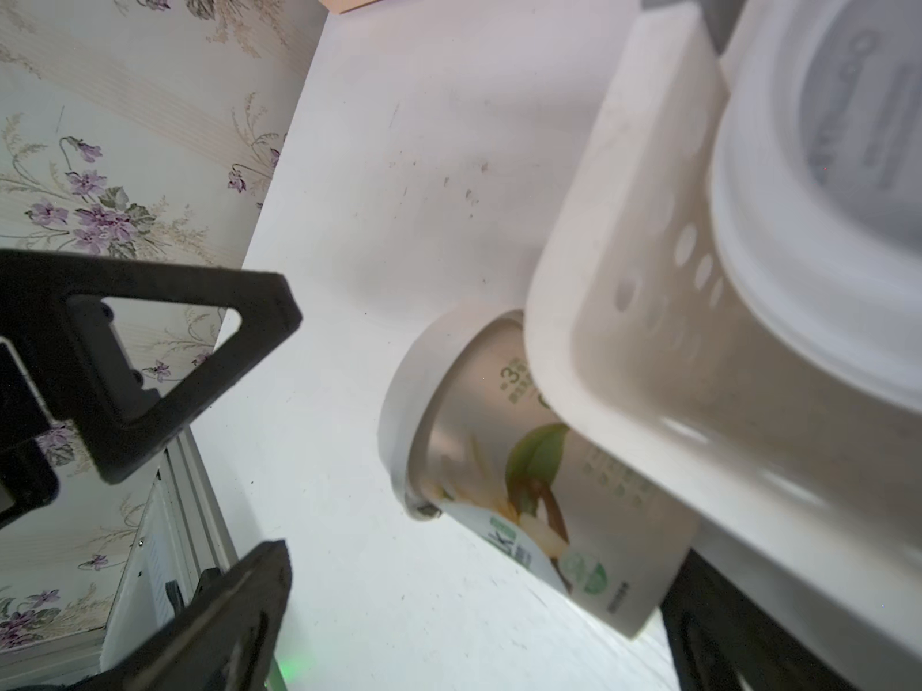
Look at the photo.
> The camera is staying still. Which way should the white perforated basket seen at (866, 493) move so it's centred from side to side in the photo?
left
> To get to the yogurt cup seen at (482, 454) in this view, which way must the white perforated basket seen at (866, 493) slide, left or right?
left
